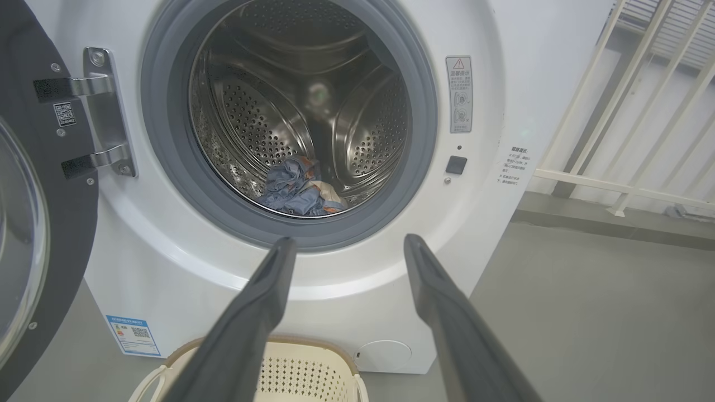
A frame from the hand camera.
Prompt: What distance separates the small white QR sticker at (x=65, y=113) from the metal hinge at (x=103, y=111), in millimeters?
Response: Just about 52 millimeters.

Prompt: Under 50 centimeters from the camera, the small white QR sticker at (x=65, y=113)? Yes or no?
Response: yes

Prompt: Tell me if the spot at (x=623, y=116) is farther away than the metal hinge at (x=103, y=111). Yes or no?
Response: yes

